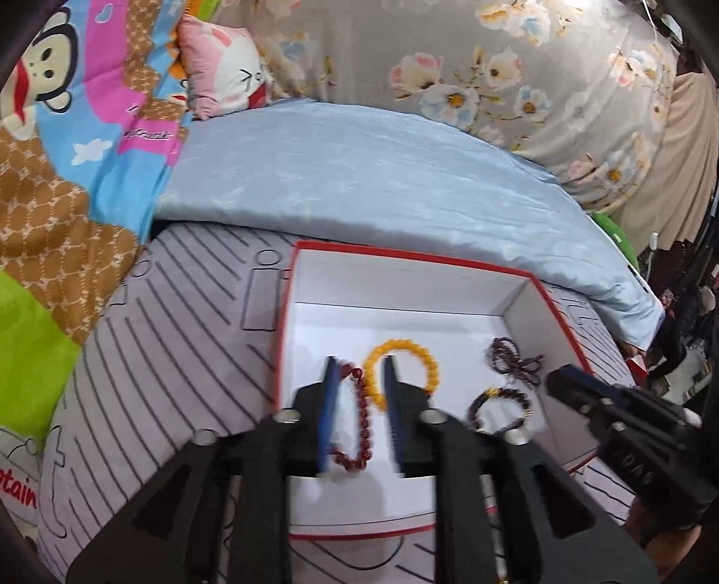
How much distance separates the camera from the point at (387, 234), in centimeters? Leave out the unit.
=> 29.5
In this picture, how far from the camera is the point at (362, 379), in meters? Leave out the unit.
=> 0.192
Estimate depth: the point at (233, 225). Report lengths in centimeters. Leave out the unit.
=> 29.2
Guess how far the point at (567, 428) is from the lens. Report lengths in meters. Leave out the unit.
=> 0.163
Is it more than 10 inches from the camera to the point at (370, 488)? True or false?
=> False.
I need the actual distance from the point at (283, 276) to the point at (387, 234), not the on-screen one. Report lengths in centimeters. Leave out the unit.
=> 11.9
